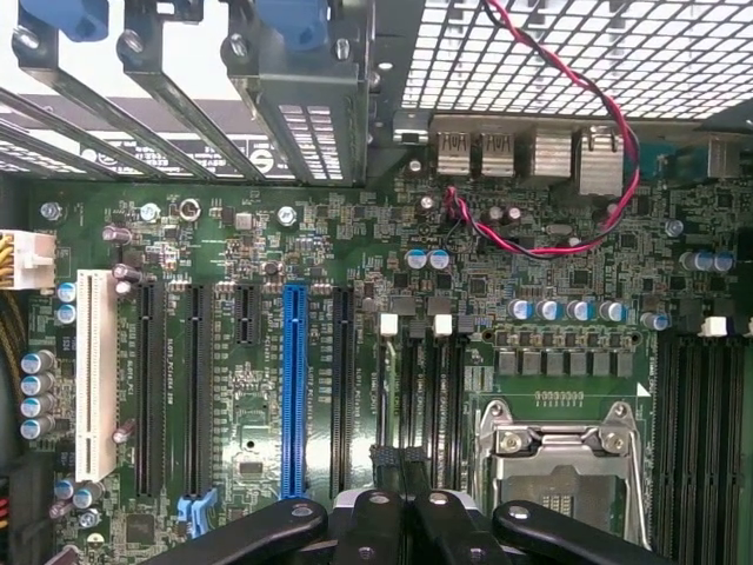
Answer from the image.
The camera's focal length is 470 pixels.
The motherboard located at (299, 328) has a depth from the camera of 20 cm.
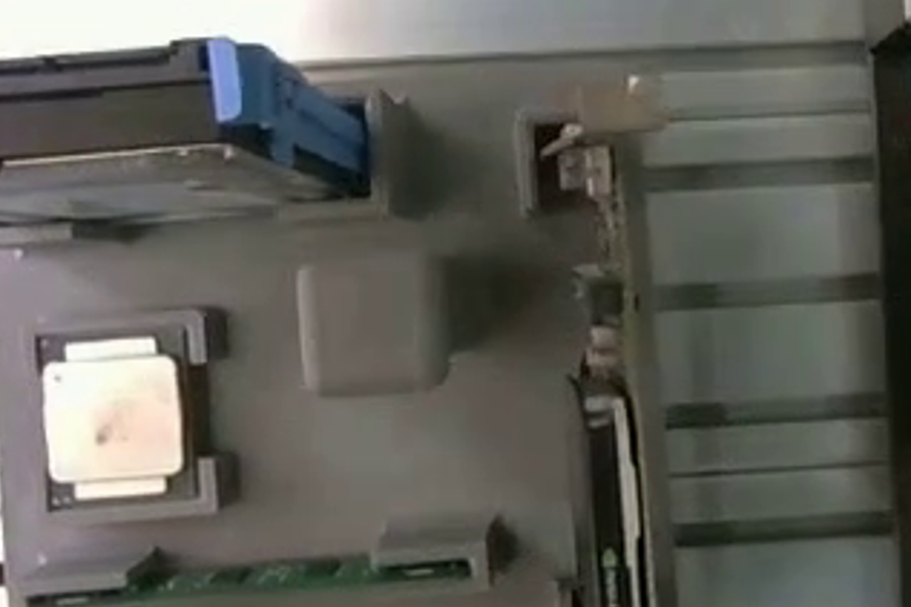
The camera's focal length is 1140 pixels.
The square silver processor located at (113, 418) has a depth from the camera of 35 cm.
